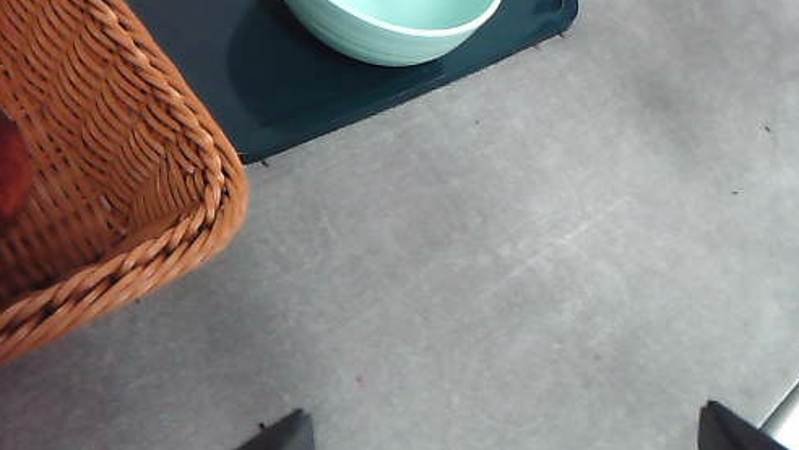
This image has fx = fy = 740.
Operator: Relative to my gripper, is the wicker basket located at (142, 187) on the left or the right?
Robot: Looks like left.
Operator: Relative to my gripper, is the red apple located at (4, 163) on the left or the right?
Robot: Looks like left.
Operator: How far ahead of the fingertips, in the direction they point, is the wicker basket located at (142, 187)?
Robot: 17.1 cm from the fingertips.
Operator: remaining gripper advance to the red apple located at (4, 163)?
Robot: Still 12.4 cm.
